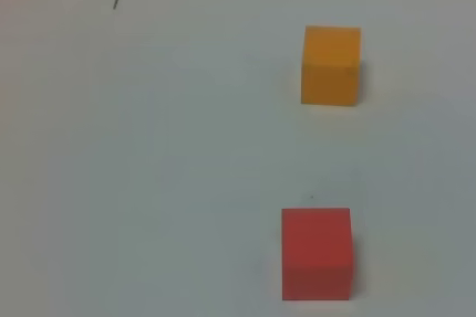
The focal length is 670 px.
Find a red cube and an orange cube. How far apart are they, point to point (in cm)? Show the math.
Red cube: at (318, 242), depth ≈ 37.6 cm
Orange cube: at (332, 48), depth ≈ 48.3 cm
Offset in the image plane ≈ 13.6 cm
Depth offset = 48.3 − 37.6 = 10.7 cm
Distance = √(offset in the image plane² + depth offset²) = √(13.6² + 10.7²) = 17.3 cm
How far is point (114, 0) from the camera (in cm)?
58.2
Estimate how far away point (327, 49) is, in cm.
48.2
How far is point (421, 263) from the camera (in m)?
0.418
